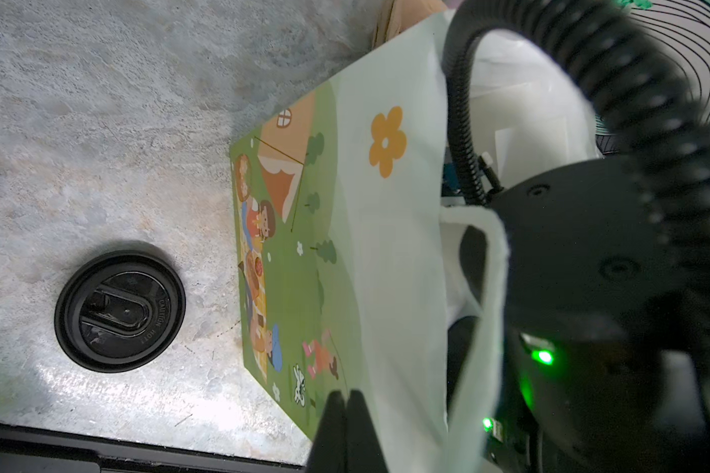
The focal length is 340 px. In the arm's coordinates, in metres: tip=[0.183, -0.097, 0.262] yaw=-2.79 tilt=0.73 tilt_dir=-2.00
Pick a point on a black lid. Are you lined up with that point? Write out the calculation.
Black lid: at (121, 299)
Spot straight below the gripper: (186, 280)
Gap right in the image ≈ -0.051 m
Gap up in the image ≈ -0.006 m
Image right, in the arm's axes = (cos(yaw), sin(yaw)) = (cos(-2.79), sin(-2.79)) = (-0.939, -0.344)
Image up, in the arm's axes = (-sin(yaw), cos(yaw)) = (0.344, -0.939)
Move = gap right × image right + gap up × image up = -0.051 × (-0.939, -0.344) + (-0.006) × (0.344, -0.939) = (0.046, 0.023) m
Goal = tip + move = (0.183, -0.097) + (0.046, 0.023) = (0.229, -0.074) m
Distance to move = √(0.046² + 0.023²) = 0.051 m
Lined up (within 0.02 m)? 0.051 ≥ 0.02, so no
